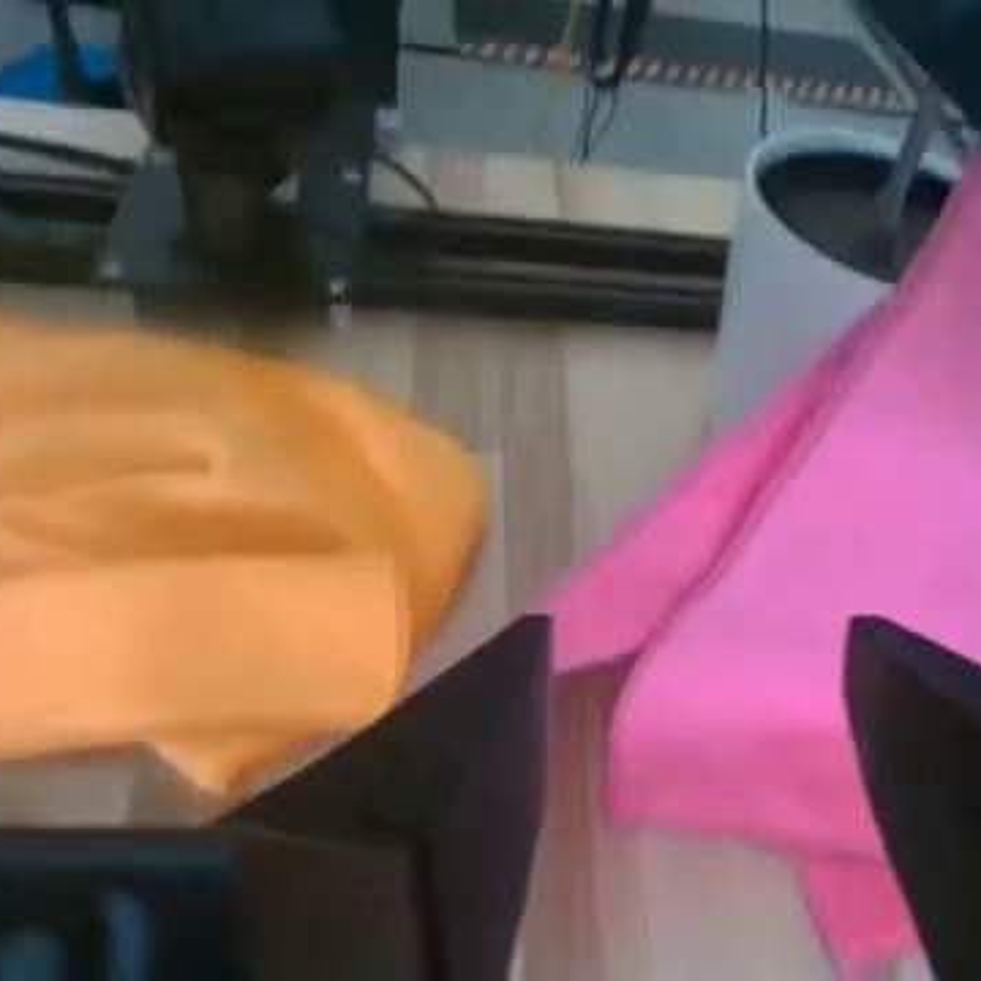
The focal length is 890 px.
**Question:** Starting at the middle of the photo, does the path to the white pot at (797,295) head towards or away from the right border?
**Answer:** towards

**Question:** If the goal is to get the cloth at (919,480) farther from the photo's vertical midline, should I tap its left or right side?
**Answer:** left

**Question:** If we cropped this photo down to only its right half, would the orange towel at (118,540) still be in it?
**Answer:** no

